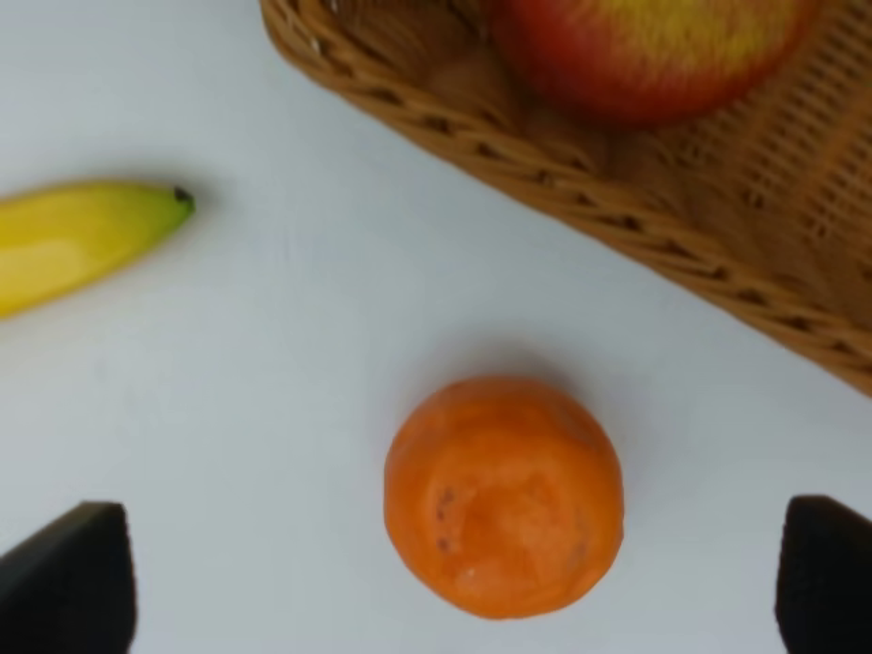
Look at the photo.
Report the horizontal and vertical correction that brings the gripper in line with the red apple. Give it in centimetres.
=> 3.4 cm to the right, then 6.0 cm up
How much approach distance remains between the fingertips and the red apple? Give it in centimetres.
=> about 8.8 cm
